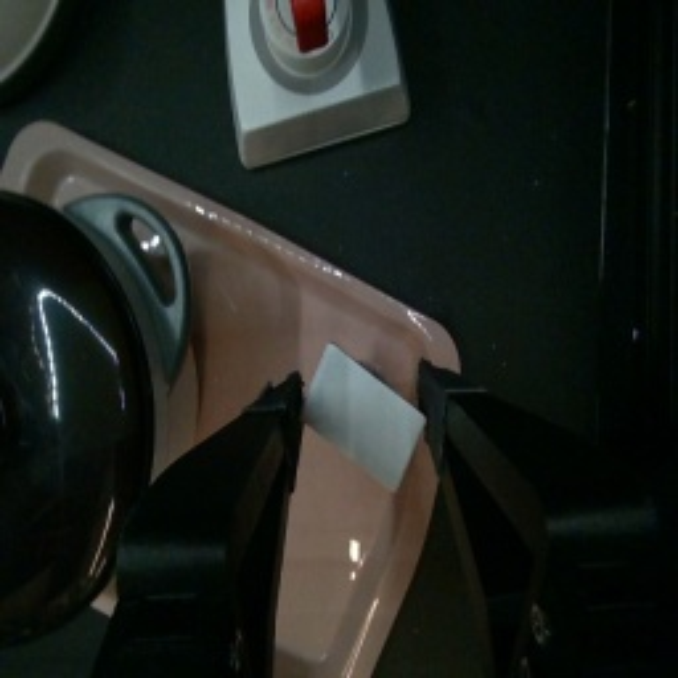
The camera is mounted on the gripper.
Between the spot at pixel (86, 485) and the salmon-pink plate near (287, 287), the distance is 86 mm.
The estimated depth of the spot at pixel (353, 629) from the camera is 164 mm.
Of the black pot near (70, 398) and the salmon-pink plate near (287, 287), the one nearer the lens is the black pot.
